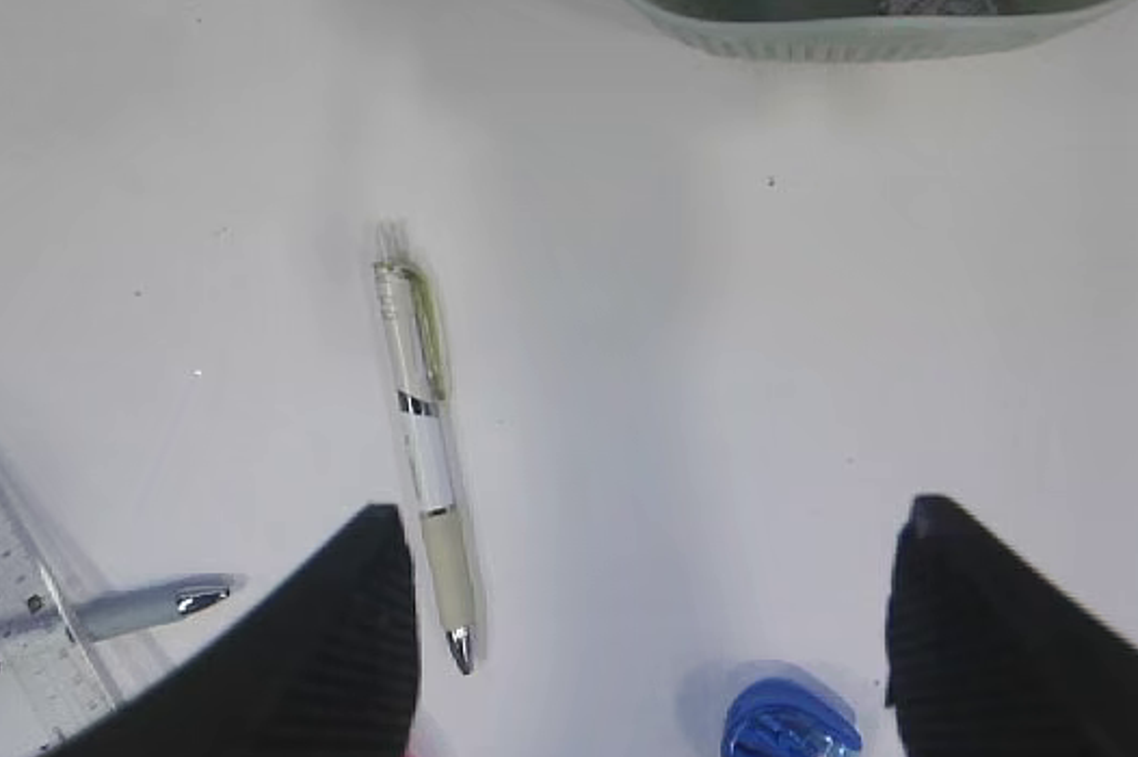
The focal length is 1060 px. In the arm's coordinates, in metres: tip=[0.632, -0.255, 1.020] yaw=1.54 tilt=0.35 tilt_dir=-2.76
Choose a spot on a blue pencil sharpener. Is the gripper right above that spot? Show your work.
Blue pencil sharpener: at (792, 749)
Spot straight below the gripper: (735, 311)
Gap right in the picture ≈ 0.019 m
Gap up in the picture ≈ -0.132 m
Picture right, in the arm's axes = (cos(yaw), sin(yaw)) = (cos(1.54), sin(1.54)) = (0.031, 1.000)
Picture up, in the arm's axes = (-sin(yaw), cos(yaw)) = (-1.000, 0.031)
Move = gap right * picture right + gap up * picture up = 0.019 * (0.031, 1.000) + (-0.132) * (-1.000, 0.031) = (0.133, 0.015) m
Goal = tip + move = (0.632, -0.255) + (0.133, 0.015) = (0.765, -0.240) m
Length of the move = sqrt(0.133^2 + 0.015^2) = 0.134 m
Lined up (within 0.02 m)? 0.134 >= 0.02, so no
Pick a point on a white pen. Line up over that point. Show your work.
White pen: at (403, 293)
Spot straight below the gripper: (735, 311)
Gap right in the picture ≈ -0.109 m
Gap up in the picture ≈ 0.007 m
Picture right, in the arm's axes = (cos(yaw), sin(yaw)) = (cos(1.54), sin(1.54)) = (0.031, 1.000)
Picture up, in the arm's axes = (-sin(yaw), cos(yaw)) = (-1.000, 0.031)
Move = gap right * picture right + gap up * picture up = -0.109 * (0.031, 1.000) + 0.007 * (-1.000, 0.031) = (-0.010, -0.109) m
Goal = tip + move = (0.632, -0.255) + (-0.010, -0.109) = (0.622, -0.364) m
Length of the move = sqrt((-0.010)^2 + (-0.109)^2) = 0.109 m
Lined up before moving (within 0.02 m)? 0.109 >= 0.02, so no
